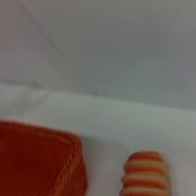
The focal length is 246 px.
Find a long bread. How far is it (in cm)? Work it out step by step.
Location: (145, 173)
Opposite edges: (124, 173), (169, 173)
Size in the image = 169 - 124 = 45 px
Real size: about 6.2 cm
Depth = focal length * real size / size in the image = 246 * 6.2 / 45 = 33.9 cm
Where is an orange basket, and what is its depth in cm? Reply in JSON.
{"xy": [34, 159], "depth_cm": 43.3}
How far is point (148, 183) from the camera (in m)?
0.310
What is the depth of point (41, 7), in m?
0.384
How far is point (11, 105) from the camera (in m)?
0.621
